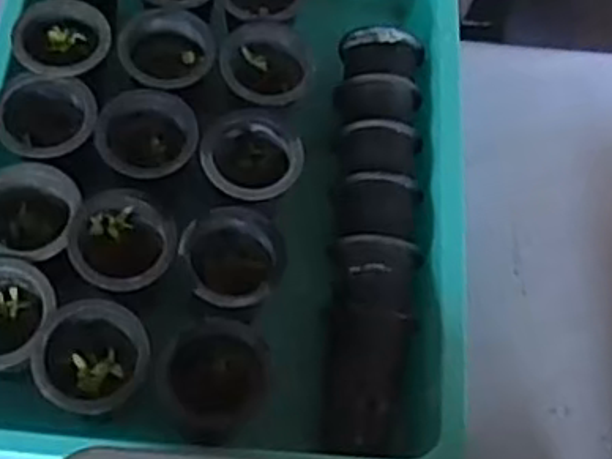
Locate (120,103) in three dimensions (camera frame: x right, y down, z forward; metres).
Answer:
(-0.097, -0.066, 0.483)

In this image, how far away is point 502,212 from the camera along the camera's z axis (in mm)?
563

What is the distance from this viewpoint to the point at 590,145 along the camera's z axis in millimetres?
582

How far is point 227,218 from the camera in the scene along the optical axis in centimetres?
47.1

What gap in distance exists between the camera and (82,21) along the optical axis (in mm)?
514

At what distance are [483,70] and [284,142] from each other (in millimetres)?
161

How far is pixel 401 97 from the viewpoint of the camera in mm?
544

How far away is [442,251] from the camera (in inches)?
19.74

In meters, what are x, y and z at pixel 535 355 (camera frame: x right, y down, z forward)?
(0.129, 0.071, 0.534)

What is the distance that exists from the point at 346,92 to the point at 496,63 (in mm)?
104

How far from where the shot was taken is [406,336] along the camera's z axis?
0.480 m

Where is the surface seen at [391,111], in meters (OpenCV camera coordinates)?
(0.050, -0.069, 0.544)

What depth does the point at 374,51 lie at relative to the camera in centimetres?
55.0

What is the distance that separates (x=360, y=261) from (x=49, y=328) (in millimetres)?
161

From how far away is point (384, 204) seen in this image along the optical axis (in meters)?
0.504

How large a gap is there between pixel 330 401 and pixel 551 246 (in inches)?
6.76

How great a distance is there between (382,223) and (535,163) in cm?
12.9

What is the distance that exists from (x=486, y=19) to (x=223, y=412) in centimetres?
85.9
